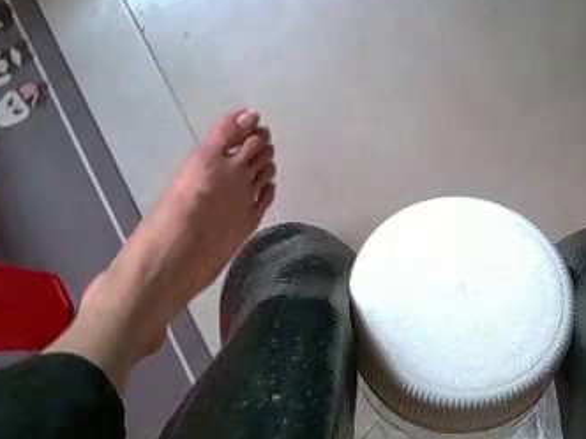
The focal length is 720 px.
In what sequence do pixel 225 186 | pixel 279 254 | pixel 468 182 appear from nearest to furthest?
pixel 279 254 < pixel 225 186 < pixel 468 182

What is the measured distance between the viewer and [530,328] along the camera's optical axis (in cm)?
7.6

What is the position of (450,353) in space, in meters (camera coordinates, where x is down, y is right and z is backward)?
(0.015, 0.017, -0.076)

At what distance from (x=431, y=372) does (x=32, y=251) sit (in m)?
0.789

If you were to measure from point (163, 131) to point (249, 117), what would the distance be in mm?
213

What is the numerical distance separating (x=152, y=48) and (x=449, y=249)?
0.753 metres

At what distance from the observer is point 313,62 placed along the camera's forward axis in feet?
2.380

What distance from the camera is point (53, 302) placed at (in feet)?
2.546

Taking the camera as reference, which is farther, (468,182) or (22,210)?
(22,210)

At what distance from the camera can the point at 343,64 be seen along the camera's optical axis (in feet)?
2.341

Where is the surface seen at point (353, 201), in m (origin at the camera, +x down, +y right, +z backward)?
(-0.017, 0.059, -0.688)

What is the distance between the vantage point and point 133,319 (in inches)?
19.40

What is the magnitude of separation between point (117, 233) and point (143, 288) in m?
0.288

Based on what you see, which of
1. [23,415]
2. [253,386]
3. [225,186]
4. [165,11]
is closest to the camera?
[253,386]

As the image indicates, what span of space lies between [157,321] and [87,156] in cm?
34.9

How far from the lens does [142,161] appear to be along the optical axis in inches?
30.70

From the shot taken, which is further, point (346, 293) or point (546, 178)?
point (546, 178)

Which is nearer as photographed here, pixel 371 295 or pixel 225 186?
pixel 371 295

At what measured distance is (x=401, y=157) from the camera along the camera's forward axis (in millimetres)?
677

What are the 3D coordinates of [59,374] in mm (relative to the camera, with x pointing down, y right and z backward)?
(84, -124, -408)

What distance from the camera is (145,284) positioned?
50.8 cm

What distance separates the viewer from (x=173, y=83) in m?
0.779

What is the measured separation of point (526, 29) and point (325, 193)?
246mm
